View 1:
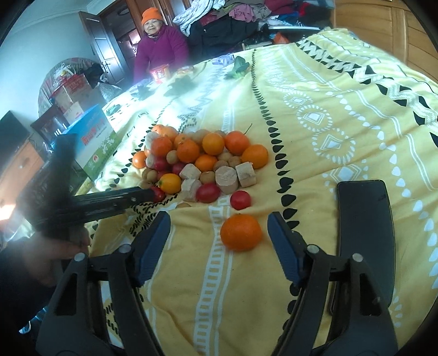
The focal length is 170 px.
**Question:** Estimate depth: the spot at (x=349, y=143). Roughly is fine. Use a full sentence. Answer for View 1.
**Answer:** Looking through the camera, the spot at (x=349, y=143) is about 18 cm away.

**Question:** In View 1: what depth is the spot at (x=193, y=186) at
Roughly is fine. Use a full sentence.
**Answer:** From where the picture was taken, the spot at (x=193, y=186) is about 23 cm away.

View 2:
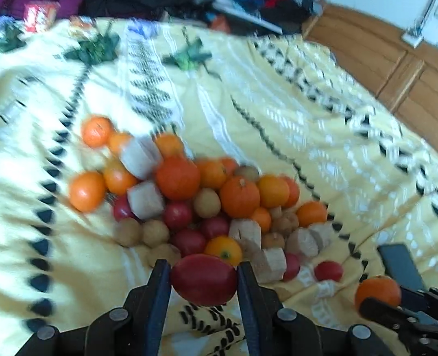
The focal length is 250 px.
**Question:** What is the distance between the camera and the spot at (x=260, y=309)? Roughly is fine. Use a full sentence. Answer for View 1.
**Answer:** Along the camera's viewing axis, the spot at (x=260, y=309) is 11 cm out.

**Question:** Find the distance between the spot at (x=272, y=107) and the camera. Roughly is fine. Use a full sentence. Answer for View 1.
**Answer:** Measured from the camera, the spot at (x=272, y=107) is 34 cm away.

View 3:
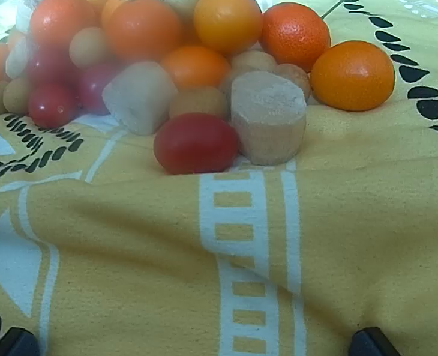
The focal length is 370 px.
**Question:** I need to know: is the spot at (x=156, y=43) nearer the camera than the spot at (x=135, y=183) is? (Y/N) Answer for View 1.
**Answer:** N.

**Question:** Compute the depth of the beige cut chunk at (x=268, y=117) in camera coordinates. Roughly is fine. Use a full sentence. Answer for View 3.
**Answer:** The beige cut chunk at (x=268, y=117) is at a depth of 14 cm.

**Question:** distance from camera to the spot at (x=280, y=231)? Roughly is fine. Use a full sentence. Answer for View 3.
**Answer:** The spot at (x=280, y=231) sits 10 cm from the camera.

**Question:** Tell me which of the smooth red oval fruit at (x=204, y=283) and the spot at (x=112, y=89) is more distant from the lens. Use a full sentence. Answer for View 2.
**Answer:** Comparing the smooth red oval fruit at (x=204, y=283) with the spot at (x=112, y=89), the object at greater depth is the spot at (x=112, y=89).

